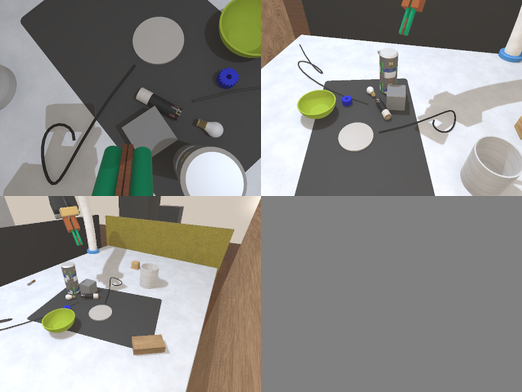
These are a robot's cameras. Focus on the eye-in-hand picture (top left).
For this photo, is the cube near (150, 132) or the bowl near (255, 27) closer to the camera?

The cube.

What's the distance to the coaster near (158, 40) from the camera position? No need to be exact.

329 mm.

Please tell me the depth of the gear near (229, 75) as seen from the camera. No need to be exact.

287 mm.

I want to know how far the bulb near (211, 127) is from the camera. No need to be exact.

270 mm.

